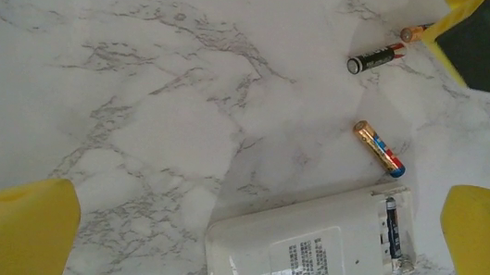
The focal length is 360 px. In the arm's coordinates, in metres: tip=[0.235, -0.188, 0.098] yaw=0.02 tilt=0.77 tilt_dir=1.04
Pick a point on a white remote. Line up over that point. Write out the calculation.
White remote: at (309, 256)
Going straight down, the gripper lands at: (179, 168)
Gap right in the picture ~ 0.062 m
Gap up in the picture ~ -0.043 m
Picture right, in the arm's axes = (cos(yaw), sin(yaw)) = (cos(0.02), sin(0.02)) = (1.000, 0.020)
Picture up, in the arm's axes = (-sin(yaw), cos(yaw)) = (-0.020, 1.000)
Move = gap right * picture right + gap up * picture up = 0.062 * (1.000, 0.020) + (-0.043) * (-0.020, 1.000) = (0.063, -0.042) m
New position = tip + move = (0.235, -0.188) + (0.063, -0.042) = (0.298, -0.230) m
Length of the move = sqrt(0.063**2 + (-0.042)**2) = 0.076 m
Lined up to begin with (within 0.02 m)? 0.076 >= 0.02, so no
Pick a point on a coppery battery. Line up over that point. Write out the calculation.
Coppery battery: at (379, 149)
Going straight down, the gripper lands at: (179, 168)
Gap right in the picture ~ 0.116 m
Gap up in the picture ~ 0.009 m
Picture right, in the arm's axes = (cos(yaw), sin(yaw)) = (cos(0.02), sin(0.02)) = (1.000, 0.020)
Picture up, in the arm's axes = (-sin(yaw), cos(yaw)) = (-0.020, 1.000)
Move = gap right * picture right + gap up * picture up = 0.116 * (1.000, 0.020) + 0.009 * (-0.020, 1.000) = (0.116, 0.011) m
New position = tip + move = (0.235, -0.188) + (0.116, 0.011) = (0.351, -0.177) m
Length of the move = sqrt(0.116**2 + 0.011**2) = 0.117 m
Lined up to begin with (within 0.02 m)? 0.117 >= 0.02, so no
